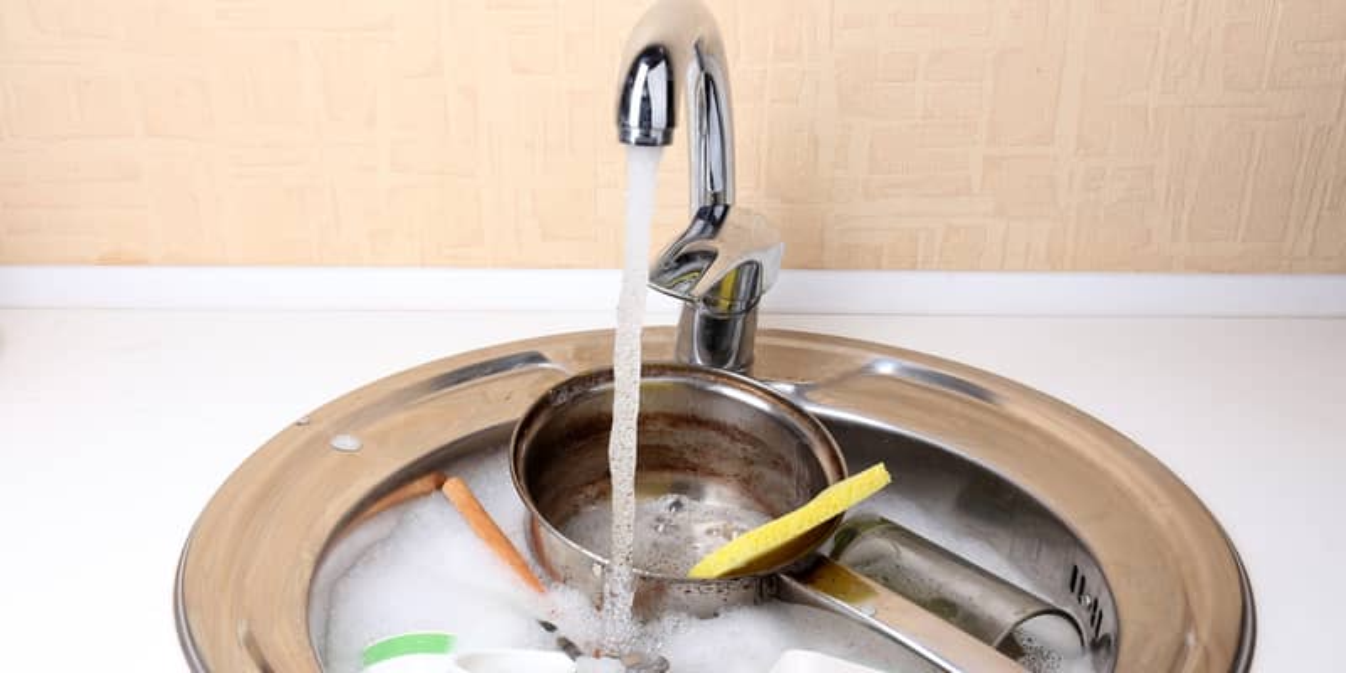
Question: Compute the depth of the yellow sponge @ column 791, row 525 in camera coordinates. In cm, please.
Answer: It's about 75.4 cm away.

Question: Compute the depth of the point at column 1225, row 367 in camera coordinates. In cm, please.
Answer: It's about 90.9 cm away.

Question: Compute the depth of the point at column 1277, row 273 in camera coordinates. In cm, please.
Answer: It's about 94.7 cm away.

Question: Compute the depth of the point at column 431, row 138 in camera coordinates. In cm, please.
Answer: It's about 91.6 cm away.

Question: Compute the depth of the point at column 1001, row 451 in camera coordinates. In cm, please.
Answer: It's about 84.7 cm away.

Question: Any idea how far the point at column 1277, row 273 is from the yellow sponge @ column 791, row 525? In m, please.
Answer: Around 0.352 m, point to point.

